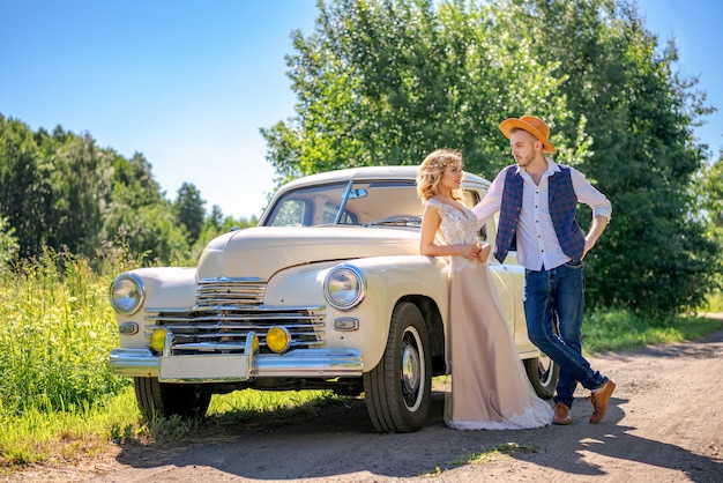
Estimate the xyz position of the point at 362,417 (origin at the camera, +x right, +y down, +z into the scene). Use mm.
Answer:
(4, 1330, 6758)

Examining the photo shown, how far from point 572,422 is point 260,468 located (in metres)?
2.47

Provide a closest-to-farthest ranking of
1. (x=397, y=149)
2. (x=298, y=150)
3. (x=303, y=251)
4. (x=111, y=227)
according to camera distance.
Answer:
(x=303, y=251) < (x=397, y=149) < (x=298, y=150) < (x=111, y=227)

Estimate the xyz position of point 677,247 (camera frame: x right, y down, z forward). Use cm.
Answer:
(786, 16, 2227)

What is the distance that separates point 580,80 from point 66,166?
3698 centimetres

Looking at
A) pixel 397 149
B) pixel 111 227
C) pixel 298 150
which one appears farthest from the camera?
pixel 111 227

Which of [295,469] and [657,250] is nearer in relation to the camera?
[295,469]

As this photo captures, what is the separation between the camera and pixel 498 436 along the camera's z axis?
565 centimetres

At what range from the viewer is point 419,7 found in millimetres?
21641

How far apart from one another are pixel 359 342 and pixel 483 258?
1.34 m

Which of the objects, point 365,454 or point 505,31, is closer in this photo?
point 365,454

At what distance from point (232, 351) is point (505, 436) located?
1788 millimetres

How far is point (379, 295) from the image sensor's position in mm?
5391

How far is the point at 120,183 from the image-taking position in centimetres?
7944

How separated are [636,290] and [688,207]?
10.0 ft

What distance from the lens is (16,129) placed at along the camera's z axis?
57750mm

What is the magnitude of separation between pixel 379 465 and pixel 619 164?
785 inches

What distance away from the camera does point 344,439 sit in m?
5.58

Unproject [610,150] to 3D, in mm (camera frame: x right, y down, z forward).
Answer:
(6482, -2361, 23312)

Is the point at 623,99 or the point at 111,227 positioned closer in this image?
the point at 623,99

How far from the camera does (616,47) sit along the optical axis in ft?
87.6

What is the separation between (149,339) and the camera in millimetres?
5793

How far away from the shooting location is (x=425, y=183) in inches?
250
